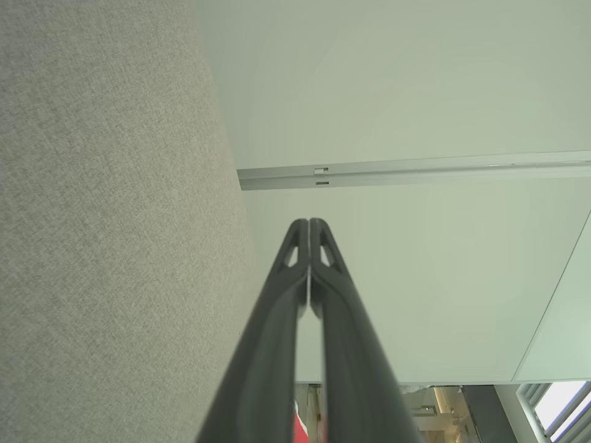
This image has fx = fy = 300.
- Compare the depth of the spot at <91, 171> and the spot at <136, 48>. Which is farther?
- the spot at <136, 48>
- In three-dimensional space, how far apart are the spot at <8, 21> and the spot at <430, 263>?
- 94.1 cm
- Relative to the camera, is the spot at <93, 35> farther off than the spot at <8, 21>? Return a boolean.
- true
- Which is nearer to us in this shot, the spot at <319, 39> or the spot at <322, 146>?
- the spot at <319, 39>
